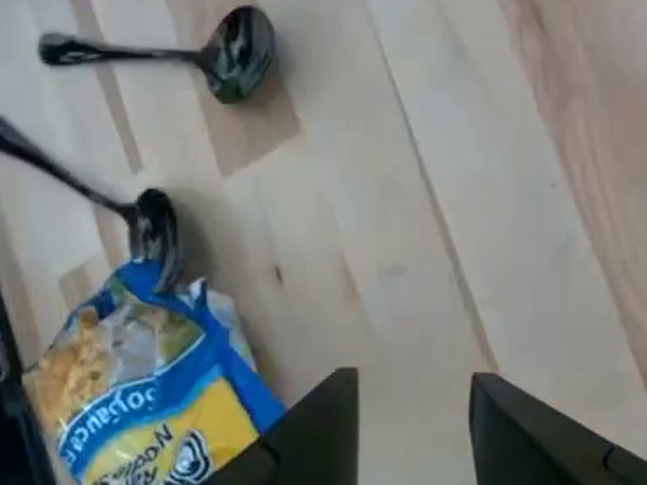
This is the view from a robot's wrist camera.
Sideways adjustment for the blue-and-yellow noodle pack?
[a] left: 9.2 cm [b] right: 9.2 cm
[a] left: 9.2 cm
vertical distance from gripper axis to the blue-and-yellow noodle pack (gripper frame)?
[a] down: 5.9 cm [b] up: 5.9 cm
[a] down: 5.9 cm
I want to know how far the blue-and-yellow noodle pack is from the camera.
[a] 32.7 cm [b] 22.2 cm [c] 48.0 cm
[b] 22.2 cm
